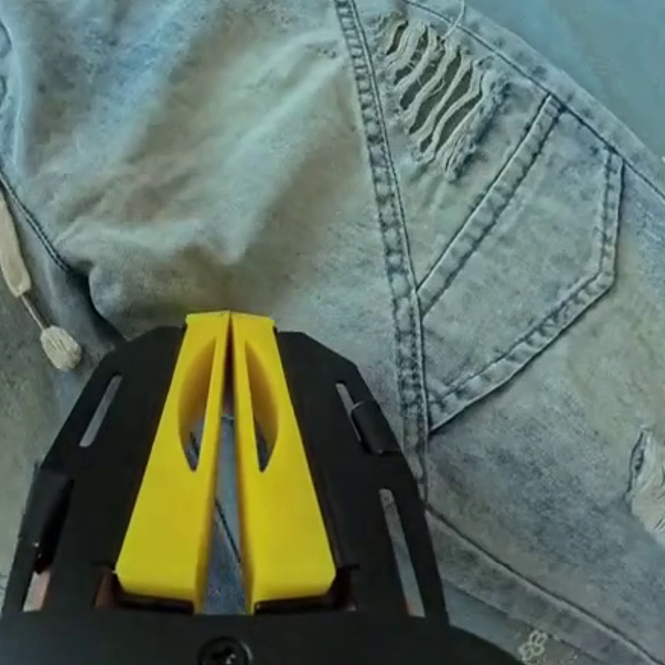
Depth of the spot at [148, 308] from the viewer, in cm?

18.3 cm

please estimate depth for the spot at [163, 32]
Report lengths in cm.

22.5 cm

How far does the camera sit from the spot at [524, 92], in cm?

25.6 cm

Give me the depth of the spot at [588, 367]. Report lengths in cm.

23.9 cm

